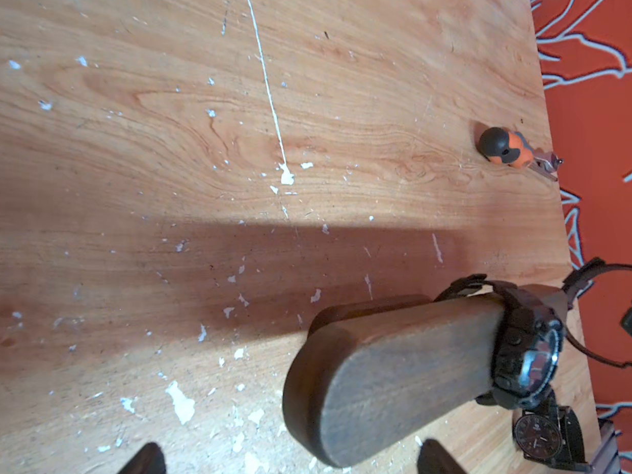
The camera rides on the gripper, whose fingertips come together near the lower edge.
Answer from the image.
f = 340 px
The left/right displacement of the black watch seen at 525,356 relative to the tool tip is 126 millimeters right.
The along-axis distance from the fingertips to the black watch seen at 525,356 works out to 79 millimeters.
